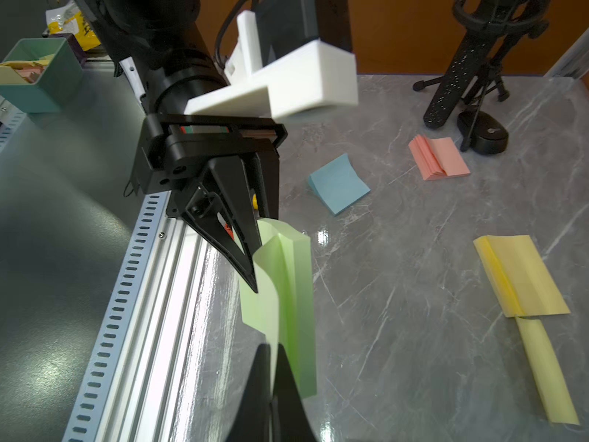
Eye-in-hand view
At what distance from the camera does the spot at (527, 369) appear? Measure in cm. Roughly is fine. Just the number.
34
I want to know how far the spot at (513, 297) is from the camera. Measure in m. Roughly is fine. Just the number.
0.35
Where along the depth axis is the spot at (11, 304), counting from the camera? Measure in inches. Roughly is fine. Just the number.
13
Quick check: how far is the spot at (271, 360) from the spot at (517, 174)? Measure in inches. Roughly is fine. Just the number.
22
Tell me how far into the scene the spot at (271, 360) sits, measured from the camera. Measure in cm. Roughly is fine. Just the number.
8
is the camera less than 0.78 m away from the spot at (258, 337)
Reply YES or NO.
YES
